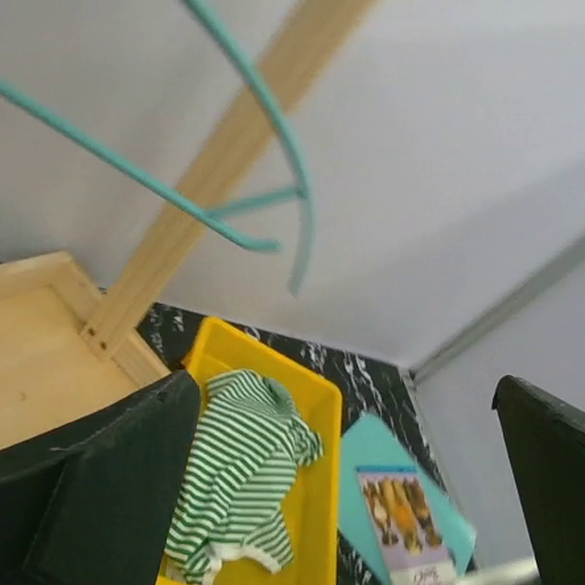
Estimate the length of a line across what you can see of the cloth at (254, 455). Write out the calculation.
Physical size ≈ 22.2 cm
Endpoints: (228, 559), (274, 382)
Apparent size = √((274 − 228)² + (559 − 382)²) = 183 px
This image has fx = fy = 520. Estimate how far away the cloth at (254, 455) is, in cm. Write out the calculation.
Distance from the camera = focal length × physical size ÷ apparent size = 520 × 22.2 ÷ 183 = 63.1 cm
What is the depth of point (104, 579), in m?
0.095
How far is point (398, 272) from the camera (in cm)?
89.2
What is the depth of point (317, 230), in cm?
75.6
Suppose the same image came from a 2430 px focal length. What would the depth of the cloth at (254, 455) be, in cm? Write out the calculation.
Distance from the camera = focal length × physical size ÷ apparent size = 2430 × 22.2 ÷ 183 = 294.8 cm
